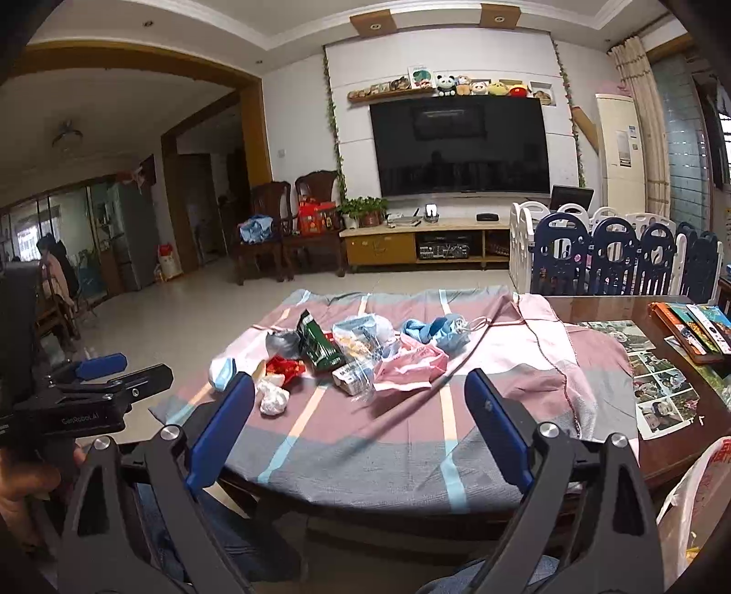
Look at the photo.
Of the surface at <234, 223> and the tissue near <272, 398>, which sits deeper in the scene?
The surface at <234, 223>
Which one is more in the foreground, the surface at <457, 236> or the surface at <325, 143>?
The surface at <457, 236>
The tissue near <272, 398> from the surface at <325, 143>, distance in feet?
9.4 ft
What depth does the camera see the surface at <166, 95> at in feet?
6.8 ft
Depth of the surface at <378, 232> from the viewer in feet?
7.7 ft
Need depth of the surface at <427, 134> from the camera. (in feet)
7.4 ft
